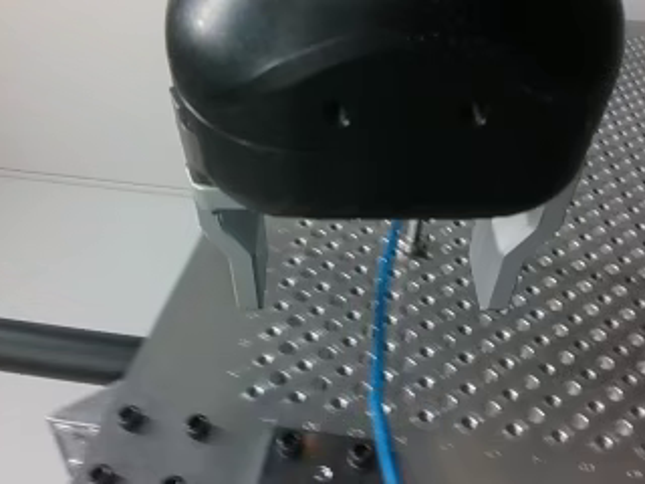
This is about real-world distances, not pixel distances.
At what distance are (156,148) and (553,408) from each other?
139.0cm

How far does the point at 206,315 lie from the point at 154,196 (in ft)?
4.462

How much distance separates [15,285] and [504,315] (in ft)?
4.106

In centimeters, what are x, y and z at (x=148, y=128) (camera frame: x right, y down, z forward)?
(-42.5, -27.7, 150.4)

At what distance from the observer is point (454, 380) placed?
0.984ft

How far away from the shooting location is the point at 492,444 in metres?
0.271

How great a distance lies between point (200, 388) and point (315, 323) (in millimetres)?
70

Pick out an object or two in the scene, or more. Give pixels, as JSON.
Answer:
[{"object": "blue cable", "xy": [381, 341]}]

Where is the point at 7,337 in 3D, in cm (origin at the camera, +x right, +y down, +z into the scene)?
(-17.8, 5.4, 34.6)

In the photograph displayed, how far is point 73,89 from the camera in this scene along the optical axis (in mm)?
1464

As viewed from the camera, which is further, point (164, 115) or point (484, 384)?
point (164, 115)

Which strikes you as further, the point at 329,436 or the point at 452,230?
the point at 452,230

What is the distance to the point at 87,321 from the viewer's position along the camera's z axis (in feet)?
4.126

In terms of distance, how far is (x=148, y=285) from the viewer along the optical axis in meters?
1.349

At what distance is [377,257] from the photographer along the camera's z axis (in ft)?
1.226

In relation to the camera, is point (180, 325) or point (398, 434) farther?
point (180, 325)

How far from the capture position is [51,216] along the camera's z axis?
5.013ft

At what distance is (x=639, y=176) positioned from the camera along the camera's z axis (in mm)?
466
